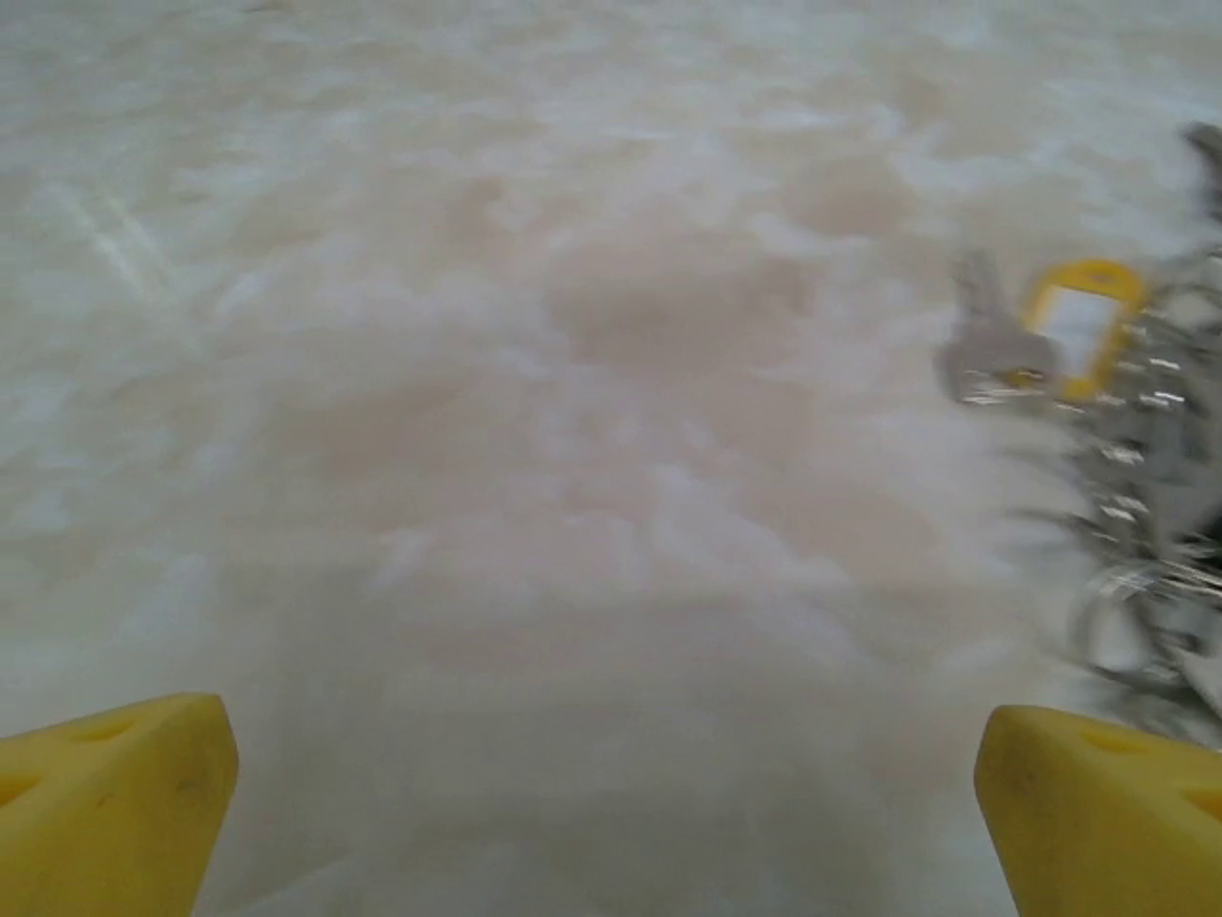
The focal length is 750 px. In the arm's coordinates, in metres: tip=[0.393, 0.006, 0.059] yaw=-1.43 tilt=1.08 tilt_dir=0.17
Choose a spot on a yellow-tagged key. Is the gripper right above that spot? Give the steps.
Yellow-tagged key: at (1079, 321)
Where the gripper would land: (617, 814)
Gap right in the image ≈ 0.115 m
Gap up in the image ≈ 0.110 m
Image right, in the arm's axes = (cos(yaw), sin(yaw)) = (cos(-1.43), sin(-1.43)) = (0.140, -0.990)
Image up, in the arm's axes = (-sin(yaw), cos(yaw)) = (0.990, 0.140)
Move = gap right · image right + gap up · image up = 0.115 · (0.140, -0.990) + 0.110 · (0.990, 0.140) = (0.125, -0.098) m
Goal = tip + move = (0.393, 0.006) + (0.125, -0.098) = (0.518, -0.092) m
Distance to move = √(0.125² + (-0.098)²) = 0.159 m
Lined up (within 0.02 m)? 0.159 ≥ 0.02, so no
